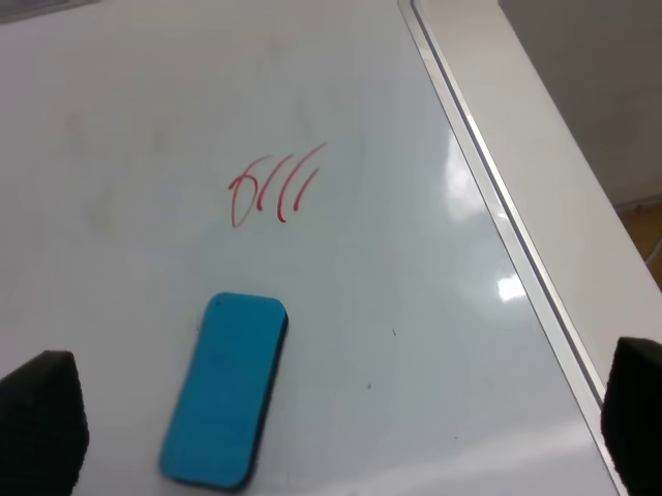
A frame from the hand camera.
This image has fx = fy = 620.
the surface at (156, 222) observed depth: 18.4 in.
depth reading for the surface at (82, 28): 25.2 in.
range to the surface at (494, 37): 21.7 in.
